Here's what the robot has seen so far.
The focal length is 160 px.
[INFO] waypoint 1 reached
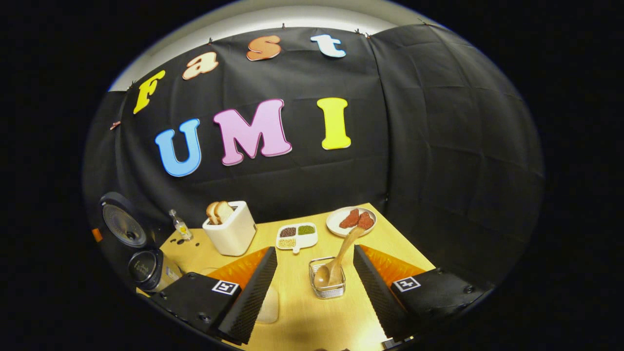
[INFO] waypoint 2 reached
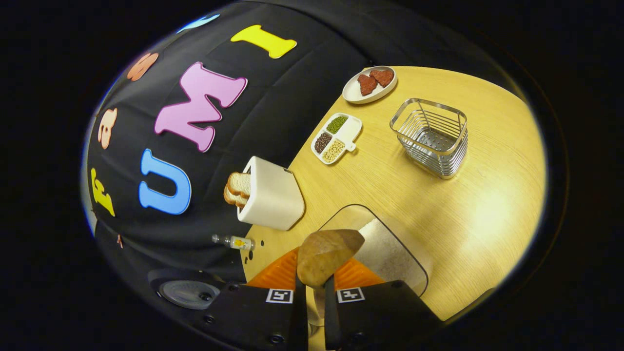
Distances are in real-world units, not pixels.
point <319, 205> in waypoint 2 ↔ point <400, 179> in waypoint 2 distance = 0.218 m
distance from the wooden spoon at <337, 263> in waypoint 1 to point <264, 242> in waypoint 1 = 0.370 m
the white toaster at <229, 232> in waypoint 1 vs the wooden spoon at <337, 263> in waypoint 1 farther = the white toaster
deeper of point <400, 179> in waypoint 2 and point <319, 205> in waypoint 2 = point <319, 205> in waypoint 2
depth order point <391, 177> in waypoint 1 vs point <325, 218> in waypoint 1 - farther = point <391, 177> in waypoint 1
